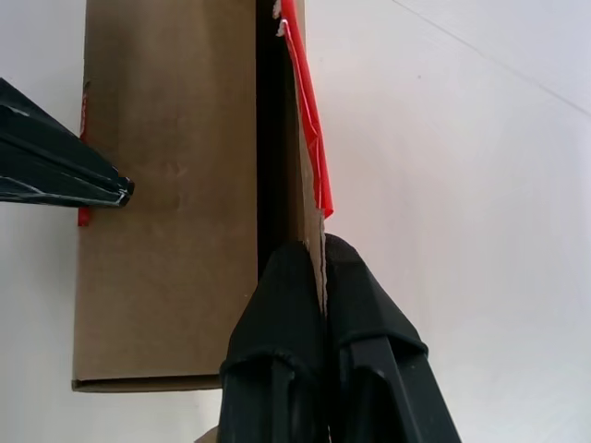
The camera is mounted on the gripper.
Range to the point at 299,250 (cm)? The point at 299,250 has a depth from the camera of 8.0 cm.
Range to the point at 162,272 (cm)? The point at 162,272 has a depth from the camera of 9.9 cm.
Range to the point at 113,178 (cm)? The point at 113,178 has a depth from the camera of 10.1 cm.
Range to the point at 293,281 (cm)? The point at 293,281 has a depth from the camera of 6.7 cm.
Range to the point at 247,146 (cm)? The point at 247,146 has a depth from the camera of 10.8 cm.
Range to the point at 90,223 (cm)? The point at 90,223 has a depth from the camera of 10.2 cm.
